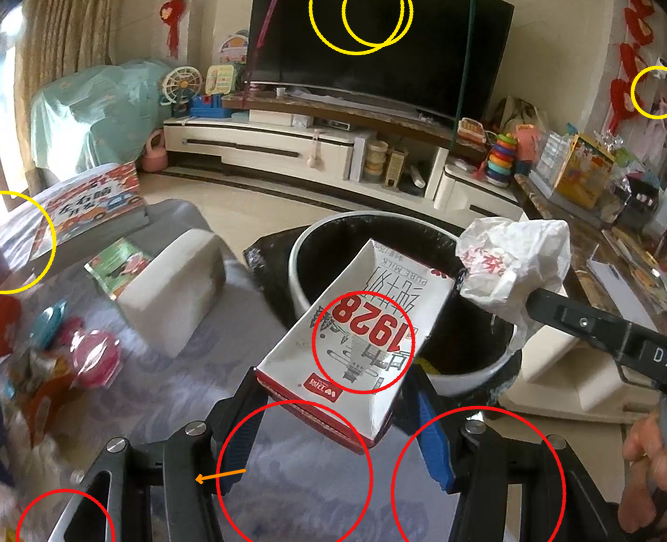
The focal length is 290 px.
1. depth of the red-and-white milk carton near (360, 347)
roughly 106 millimetres
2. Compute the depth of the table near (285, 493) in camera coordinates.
roughly 122 millimetres
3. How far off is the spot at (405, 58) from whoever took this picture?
roughly 998 millimetres
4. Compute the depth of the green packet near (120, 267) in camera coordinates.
roughly 193 millimetres
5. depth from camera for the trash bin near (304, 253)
roughly 237 millimetres
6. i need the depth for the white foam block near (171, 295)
roughly 153 millimetres
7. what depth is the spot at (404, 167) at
roughly 1347 millimetres
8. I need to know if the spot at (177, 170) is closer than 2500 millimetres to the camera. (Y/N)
Y
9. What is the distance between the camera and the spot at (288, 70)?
roughly 1190 millimetres
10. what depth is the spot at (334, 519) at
roughly 114 millimetres
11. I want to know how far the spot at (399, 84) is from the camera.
roughly 1091 millimetres
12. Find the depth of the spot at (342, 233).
roughly 285 millimetres
